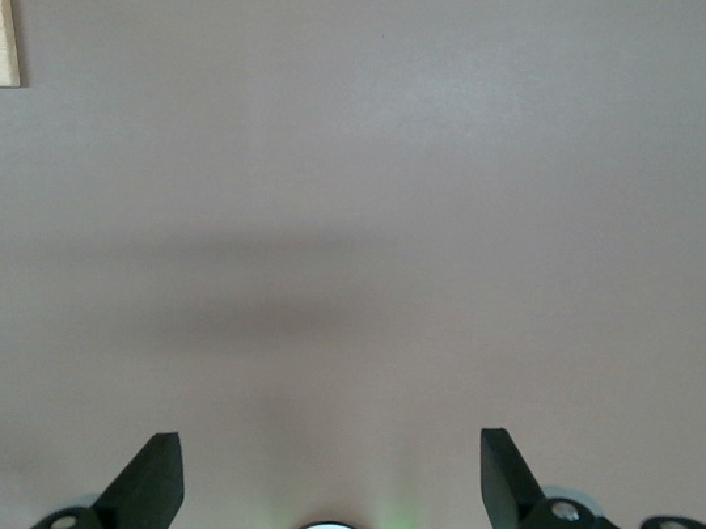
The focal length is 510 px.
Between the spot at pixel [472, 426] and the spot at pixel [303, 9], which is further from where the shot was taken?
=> The spot at pixel [472, 426]
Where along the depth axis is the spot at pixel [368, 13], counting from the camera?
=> 58.9 cm
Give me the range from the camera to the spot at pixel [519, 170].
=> 62.0 cm
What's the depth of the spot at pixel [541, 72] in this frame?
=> 59.3 cm
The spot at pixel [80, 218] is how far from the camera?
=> 65.7 cm
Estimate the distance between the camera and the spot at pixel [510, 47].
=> 58.9 cm
